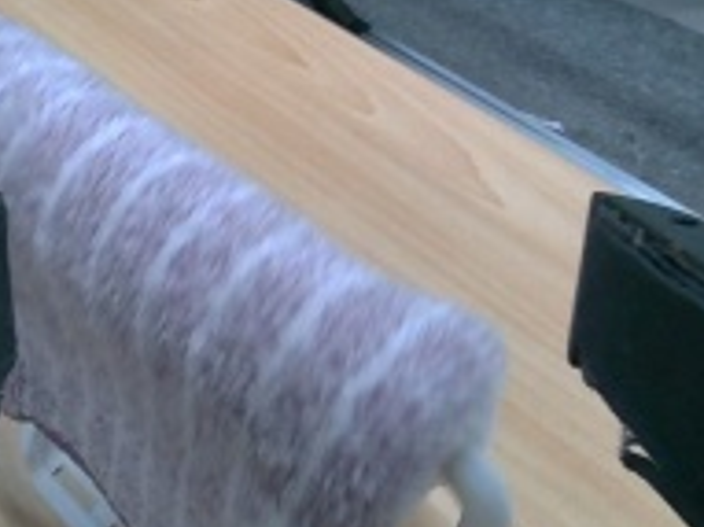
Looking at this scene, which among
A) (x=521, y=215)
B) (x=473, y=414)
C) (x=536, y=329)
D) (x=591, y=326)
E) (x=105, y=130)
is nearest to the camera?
(x=591, y=326)

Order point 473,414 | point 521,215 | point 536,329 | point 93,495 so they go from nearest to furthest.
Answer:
point 473,414
point 93,495
point 536,329
point 521,215

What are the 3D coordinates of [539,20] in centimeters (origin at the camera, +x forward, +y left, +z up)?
(146.6, -33.0, 43.6)

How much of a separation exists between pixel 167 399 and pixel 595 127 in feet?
4.172

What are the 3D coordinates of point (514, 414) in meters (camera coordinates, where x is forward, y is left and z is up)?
(0.331, -0.061, -0.058)

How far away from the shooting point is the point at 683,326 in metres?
0.083

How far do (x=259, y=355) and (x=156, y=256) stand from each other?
0.97 inches

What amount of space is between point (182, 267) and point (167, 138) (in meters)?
0.029

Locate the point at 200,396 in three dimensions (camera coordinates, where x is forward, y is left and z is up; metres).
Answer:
(0.131, 0.025, -0.022)

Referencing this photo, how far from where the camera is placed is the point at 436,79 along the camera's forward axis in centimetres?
136.8

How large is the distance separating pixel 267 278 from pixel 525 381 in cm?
23.4

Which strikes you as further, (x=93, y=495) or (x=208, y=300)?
(x=93, y=495)

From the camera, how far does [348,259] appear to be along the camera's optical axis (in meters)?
0.132

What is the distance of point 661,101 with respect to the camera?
1.360m

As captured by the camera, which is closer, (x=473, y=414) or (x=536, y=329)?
(x=473, y=414)

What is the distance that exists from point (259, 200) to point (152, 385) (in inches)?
1.51

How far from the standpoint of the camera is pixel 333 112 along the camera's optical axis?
1.392 ft

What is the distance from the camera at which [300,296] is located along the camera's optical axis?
0.123m

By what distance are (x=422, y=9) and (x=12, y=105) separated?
141.5cm

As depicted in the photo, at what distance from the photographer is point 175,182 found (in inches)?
5.28

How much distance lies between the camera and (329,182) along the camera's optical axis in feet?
1.297

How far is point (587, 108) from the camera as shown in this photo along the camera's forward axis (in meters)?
1.341

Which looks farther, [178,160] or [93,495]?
[93,495]
